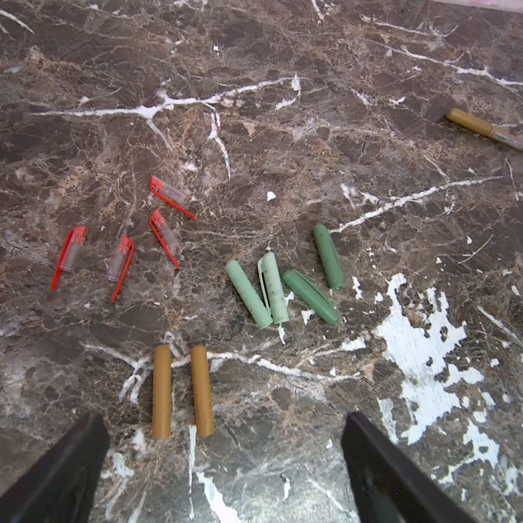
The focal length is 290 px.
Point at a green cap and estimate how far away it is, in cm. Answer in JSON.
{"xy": [295, 280], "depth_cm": 25.9}
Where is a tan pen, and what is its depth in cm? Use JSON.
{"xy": [457, 117], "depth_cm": 35.9}
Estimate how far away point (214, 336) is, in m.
0.244
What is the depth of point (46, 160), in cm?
25.5
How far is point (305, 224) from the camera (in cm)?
28.8
